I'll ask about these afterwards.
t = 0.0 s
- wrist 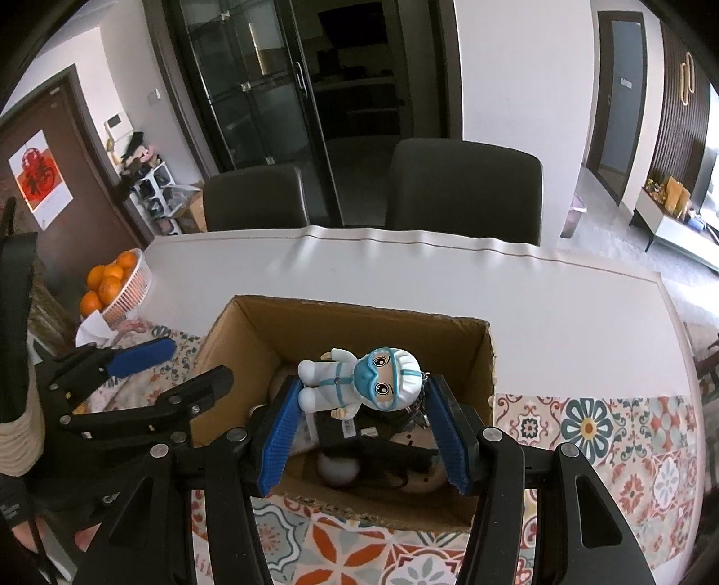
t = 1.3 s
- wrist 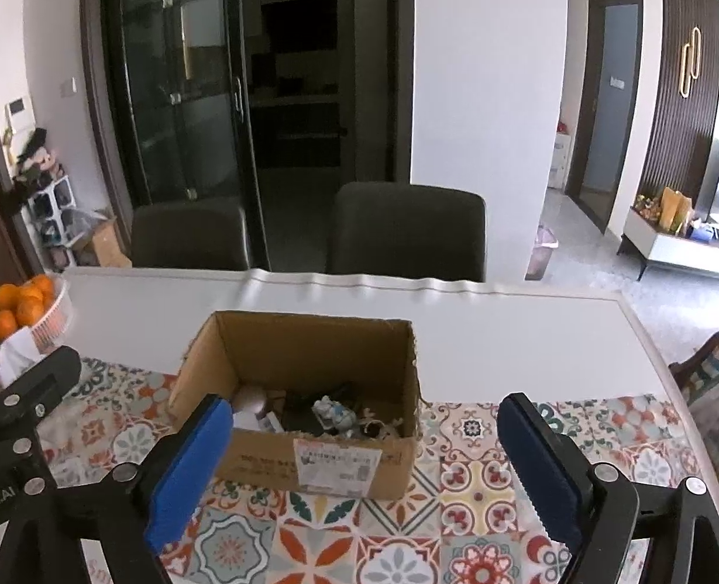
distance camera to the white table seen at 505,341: 22.4 inches
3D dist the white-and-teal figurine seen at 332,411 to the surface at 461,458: 6.8 inches
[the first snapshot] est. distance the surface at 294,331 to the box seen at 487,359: 7.1 inches
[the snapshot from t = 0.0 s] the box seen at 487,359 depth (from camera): 7.1 inches
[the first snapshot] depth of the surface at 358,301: 16.8 inches
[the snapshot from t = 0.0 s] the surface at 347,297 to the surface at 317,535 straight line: 13.3 inches
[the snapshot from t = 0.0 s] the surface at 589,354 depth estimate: 11.8 inches
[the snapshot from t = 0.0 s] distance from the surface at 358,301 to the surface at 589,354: 14.4 inches
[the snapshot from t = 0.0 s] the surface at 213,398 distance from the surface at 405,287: 13.6 inches
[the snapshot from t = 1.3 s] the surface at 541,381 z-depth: 19.5 inches
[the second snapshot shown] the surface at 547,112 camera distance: 46.3 inches
